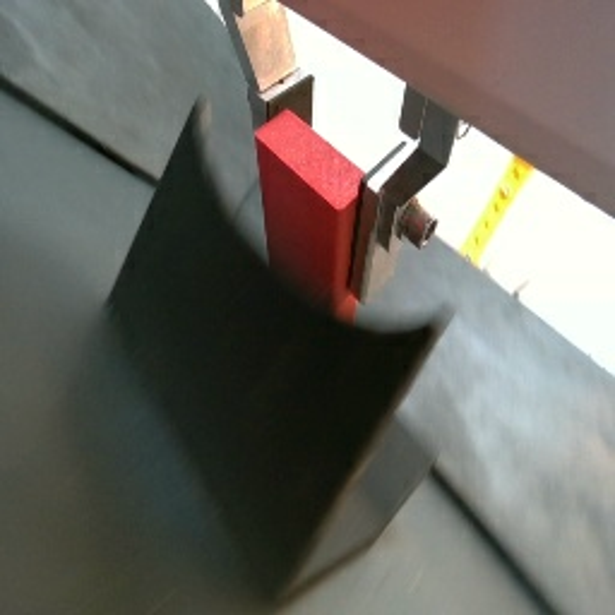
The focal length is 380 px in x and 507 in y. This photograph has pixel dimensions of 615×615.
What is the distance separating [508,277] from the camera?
502 millimetres

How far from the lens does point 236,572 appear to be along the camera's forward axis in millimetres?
104

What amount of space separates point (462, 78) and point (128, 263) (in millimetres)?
140

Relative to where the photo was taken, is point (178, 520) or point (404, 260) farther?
point (404, 260)

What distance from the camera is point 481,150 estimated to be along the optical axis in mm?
532

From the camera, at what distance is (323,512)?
0.319ft

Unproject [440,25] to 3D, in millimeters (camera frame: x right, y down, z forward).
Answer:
(25, -38, 67)

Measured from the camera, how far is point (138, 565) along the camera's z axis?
0.284ft

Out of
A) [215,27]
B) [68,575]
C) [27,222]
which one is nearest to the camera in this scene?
[68,575]

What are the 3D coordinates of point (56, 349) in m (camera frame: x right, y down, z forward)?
(-0.078, 0.010, 0.120)

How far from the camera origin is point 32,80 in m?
0.286

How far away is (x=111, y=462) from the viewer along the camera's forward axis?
0.103 meters

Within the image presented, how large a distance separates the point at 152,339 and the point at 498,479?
26.8cm

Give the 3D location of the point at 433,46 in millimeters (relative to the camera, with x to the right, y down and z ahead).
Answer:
(25, -37, 69)

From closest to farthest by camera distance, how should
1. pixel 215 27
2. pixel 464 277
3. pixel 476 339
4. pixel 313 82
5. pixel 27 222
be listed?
pixel 313 82
pixel 27 222
pixel 476 339
pixel 464 277
pixel 215 27

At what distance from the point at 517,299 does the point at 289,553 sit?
1.262 ft

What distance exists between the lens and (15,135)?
23.0cm

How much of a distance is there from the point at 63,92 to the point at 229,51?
23.8 cm

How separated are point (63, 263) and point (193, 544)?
0.113m

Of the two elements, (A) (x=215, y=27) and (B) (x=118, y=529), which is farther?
(A) (x=215, y=27)

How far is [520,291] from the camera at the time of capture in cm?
49.0

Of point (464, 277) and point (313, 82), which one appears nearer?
point (313, 82)

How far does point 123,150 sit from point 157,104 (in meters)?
0.061
